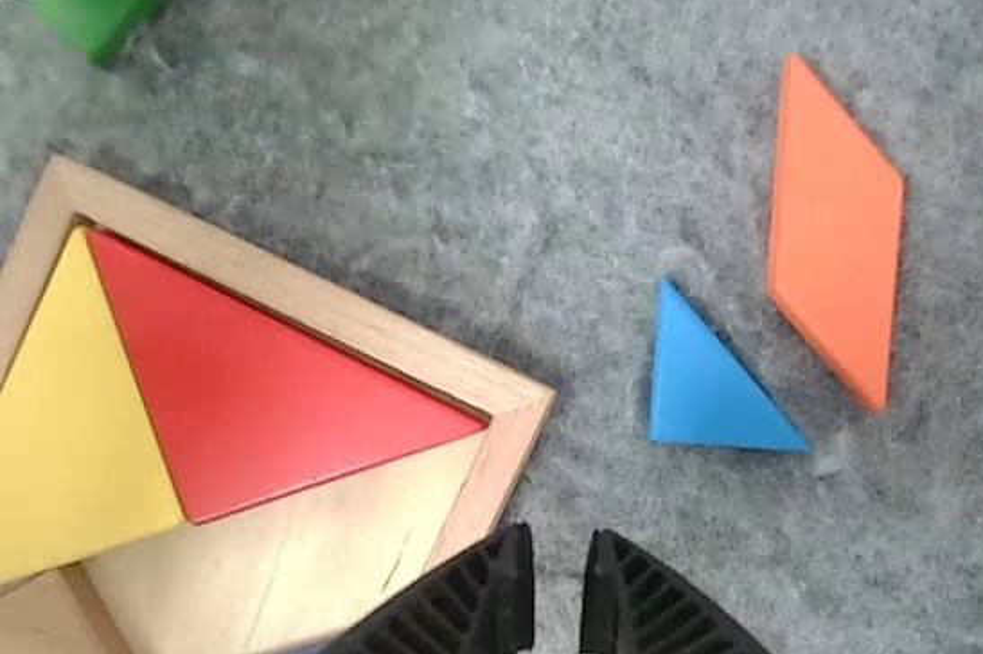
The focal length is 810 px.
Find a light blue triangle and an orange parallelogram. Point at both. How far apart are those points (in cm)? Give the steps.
Light blue triangle: at (710, 392), depth ~ 16.9 cm
Orange parallelogram: at (836, 229), depth ~ 16.5 cm
Gap in the image plane ~ 4.1 cm
Depth gap = 16.9 - 16.5 = 0.4 cm
Total distance = sqrt(gap in the image plane**2 + depth gap**2) = sqrt(4.1**2 + 0.4**2) = 4.1 cm
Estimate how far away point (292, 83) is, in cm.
17.9
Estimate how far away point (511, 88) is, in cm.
17.6
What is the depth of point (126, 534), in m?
0.175
